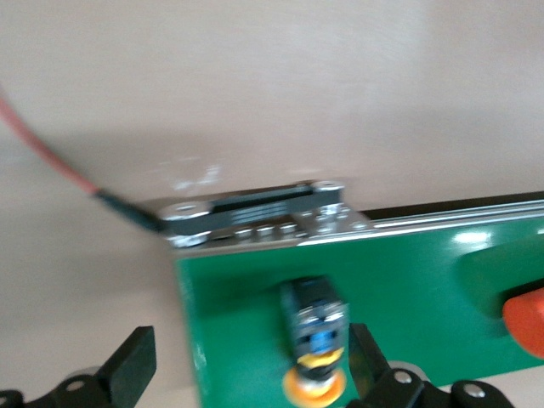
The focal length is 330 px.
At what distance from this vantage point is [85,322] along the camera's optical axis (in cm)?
27.3

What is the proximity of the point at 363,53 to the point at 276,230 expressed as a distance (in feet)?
0.49

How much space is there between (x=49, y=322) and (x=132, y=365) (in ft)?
0.64

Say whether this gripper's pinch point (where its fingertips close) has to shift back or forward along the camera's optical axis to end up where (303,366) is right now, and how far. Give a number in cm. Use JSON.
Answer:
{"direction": "forward", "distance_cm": 5.6}

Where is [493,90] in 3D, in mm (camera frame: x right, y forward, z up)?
(187, 278, 100)

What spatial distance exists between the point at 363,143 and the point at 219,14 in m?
0.14

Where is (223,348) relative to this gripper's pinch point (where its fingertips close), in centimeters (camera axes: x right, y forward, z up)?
(-2.6, 6.4, -3.6)

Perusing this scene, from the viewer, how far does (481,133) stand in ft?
0.95

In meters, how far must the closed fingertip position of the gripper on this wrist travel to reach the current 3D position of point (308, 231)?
0.08

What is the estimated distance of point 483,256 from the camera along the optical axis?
0.799ft

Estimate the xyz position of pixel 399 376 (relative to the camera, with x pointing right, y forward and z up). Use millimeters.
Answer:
(40, 105, -54)

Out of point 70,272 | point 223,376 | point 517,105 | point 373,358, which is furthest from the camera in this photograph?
point 517,105

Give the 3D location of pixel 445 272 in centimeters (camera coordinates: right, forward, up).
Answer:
(12.6, 24.1, -4.8)

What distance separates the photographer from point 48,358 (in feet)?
0.91

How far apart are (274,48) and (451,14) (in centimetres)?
14.1

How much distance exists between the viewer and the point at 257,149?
255 millimetres

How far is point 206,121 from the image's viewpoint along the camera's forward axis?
9.51 inches

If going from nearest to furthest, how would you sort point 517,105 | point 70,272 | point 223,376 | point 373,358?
point 373,358
point 223,376
point 70,272
point 517,105

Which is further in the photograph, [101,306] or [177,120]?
[101,306]

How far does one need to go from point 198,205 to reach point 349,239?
0.10 m

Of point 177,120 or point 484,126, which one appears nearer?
point 177,120

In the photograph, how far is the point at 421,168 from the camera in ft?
0.95

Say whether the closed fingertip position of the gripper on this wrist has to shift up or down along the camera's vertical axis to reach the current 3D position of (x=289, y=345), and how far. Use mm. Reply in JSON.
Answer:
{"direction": "down", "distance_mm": 37}

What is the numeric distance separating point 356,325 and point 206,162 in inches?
6.41

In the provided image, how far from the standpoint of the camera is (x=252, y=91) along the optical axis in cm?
24.1

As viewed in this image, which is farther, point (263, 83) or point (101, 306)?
point (101, 306)

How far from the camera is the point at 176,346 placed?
29.8 centimetres
